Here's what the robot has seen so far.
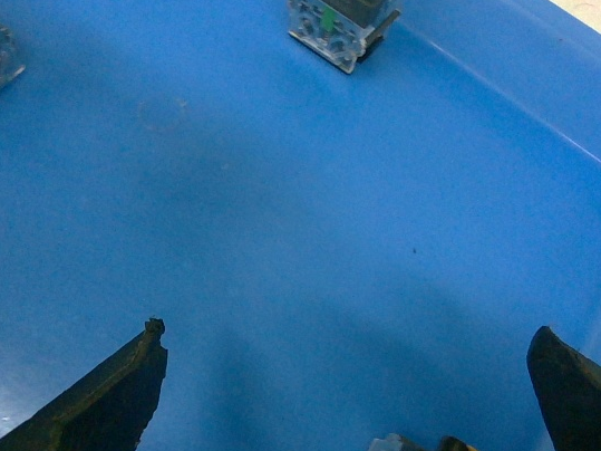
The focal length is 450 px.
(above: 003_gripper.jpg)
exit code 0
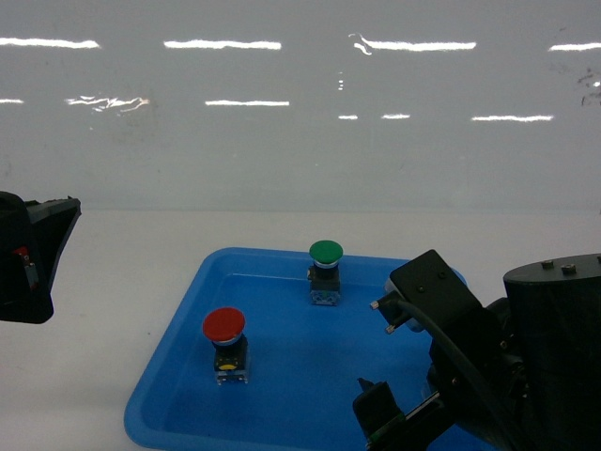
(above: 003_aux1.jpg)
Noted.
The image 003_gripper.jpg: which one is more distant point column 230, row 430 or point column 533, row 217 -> Point column 533, row 217.
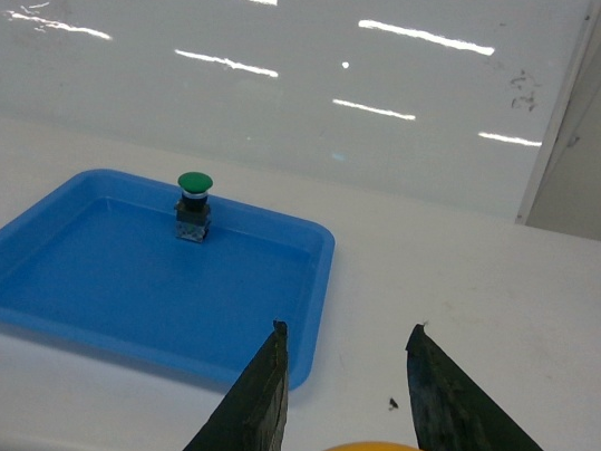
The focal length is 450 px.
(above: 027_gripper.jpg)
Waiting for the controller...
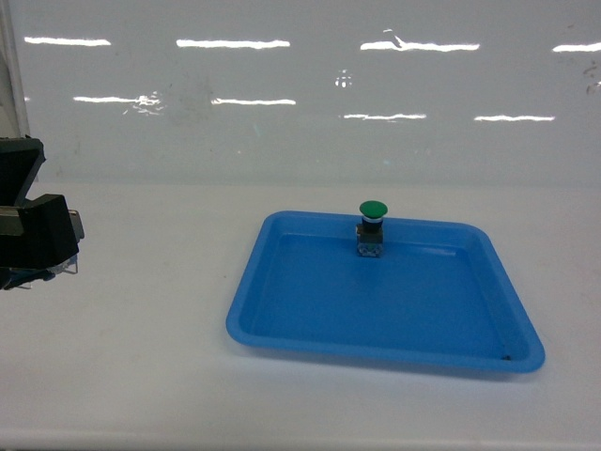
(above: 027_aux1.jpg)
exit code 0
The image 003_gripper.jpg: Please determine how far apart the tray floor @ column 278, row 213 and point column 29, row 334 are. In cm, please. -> 8.4 cm.
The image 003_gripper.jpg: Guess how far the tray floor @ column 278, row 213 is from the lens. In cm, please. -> 15.9 cm.
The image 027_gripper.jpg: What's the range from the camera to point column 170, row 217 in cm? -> 56.5 cm.
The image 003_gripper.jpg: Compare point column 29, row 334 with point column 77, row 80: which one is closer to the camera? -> Point column 29, row 334.
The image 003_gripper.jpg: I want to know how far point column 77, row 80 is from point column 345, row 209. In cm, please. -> 11.1 cm.
